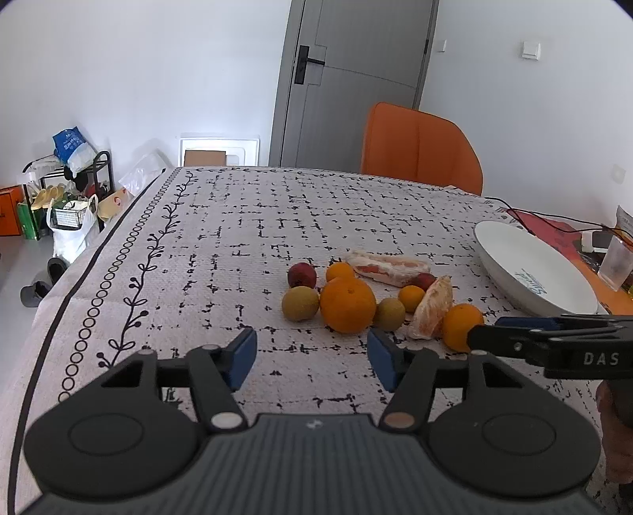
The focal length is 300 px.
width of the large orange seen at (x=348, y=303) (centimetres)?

4.0

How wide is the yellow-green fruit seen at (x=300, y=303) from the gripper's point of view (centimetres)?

2.7

